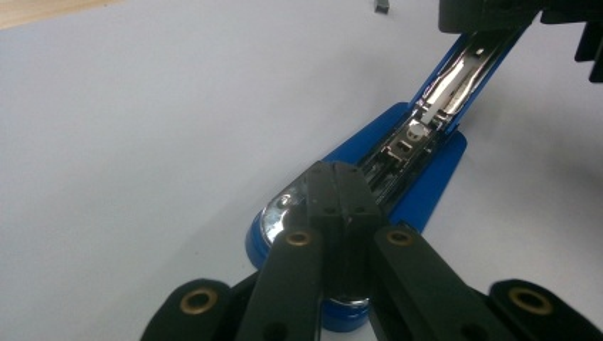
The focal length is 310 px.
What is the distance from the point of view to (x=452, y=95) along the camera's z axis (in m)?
0.155

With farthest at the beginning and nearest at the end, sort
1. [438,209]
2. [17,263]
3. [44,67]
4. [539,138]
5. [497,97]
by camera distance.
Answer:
[497,97] → [539,138] → [44,67] → [438,209] → [17,263]

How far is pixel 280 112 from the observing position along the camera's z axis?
0.183 metres

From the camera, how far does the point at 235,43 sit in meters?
0.224

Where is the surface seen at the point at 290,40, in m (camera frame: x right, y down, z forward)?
(-0.008, -0.101, 0.238)

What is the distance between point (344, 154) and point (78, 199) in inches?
4.61

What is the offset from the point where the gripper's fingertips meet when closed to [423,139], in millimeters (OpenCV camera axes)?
(45, -21, 25)

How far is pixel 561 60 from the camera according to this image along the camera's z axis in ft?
0.950

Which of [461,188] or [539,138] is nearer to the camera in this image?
[461,188]

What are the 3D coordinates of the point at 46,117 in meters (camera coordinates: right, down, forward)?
(-0.128, -0.027, 0.154)

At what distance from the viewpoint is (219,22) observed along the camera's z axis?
0.787ft

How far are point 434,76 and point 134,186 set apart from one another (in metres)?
0.156

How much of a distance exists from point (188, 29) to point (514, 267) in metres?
0.249

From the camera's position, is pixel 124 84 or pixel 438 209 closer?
pixel 438 209

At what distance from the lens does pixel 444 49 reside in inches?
10.61

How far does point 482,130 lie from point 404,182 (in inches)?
4.54

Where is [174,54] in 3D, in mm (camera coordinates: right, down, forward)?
(-85, -77, 204)

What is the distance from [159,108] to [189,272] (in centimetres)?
9.7

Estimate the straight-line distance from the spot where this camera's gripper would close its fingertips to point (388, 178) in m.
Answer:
0.027

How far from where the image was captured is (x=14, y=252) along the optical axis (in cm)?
11.2

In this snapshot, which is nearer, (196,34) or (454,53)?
(454,53)

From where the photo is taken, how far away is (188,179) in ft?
0.469

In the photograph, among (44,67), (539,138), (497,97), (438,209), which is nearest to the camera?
(438,209)

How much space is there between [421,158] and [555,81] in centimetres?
21.9

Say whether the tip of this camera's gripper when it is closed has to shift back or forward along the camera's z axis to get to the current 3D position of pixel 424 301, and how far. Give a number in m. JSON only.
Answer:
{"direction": "back", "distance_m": 0.064}

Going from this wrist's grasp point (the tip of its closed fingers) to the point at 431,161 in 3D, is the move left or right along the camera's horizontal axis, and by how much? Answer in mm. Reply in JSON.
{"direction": "right", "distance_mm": 54}

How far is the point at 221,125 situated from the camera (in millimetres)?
168
